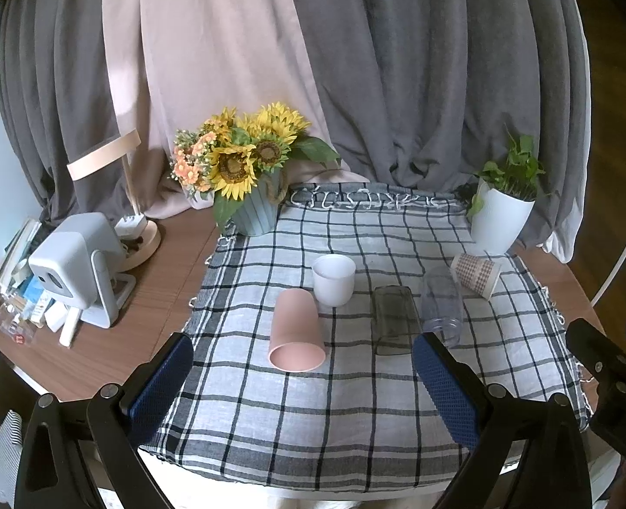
Please identify which of the spot at pixel column 243, row 103 and the spot at pixel column 353, row 62 is nearest the camera. -> spot at pixel column 353, row 62
Guess how far the spot at pixel column 206, row 466 is from the lens. Report lengths in cm. No need to be exact. Number only. -> 23
Give the depth of the spot at pixel column 229, row 283 relative to the camera. Report lengths in cm. No need to be exact. Number only. -> 48
Give an estimate of the distance between the spot at pixel column 206, row 466 and the spot at pixel column 125, row 247. Report lengths in cm. No need to be exact. Number only. -> 49
